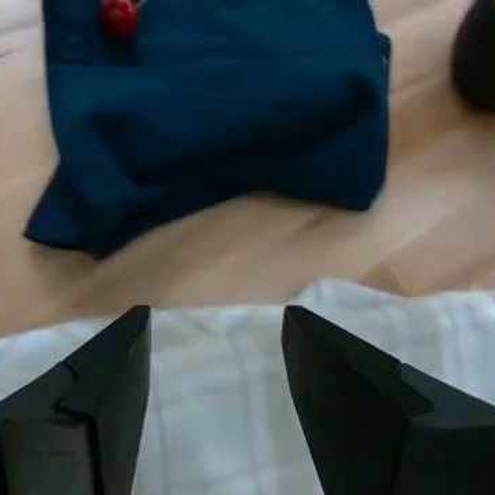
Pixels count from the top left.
### For alignment with the red cherry at x=118, y=26, would you move the gripper left or right?
A: left B: right
A

### is it lined up with the navy cloth at x=213, y=112 within 30 mm or not
A: Yes B: No
B

### What is the depth gap between the gripper fingertips and the red cherry at x=118, y=26, along the approach direction only?
A: 291 mm B: 458 mm C: 186 mm
C

### How far is the navy cloth at x=213, y=112 in front of your fingers, counting only the direction they point?
A: 224 mm B: 365 mm C: 138 mm
C

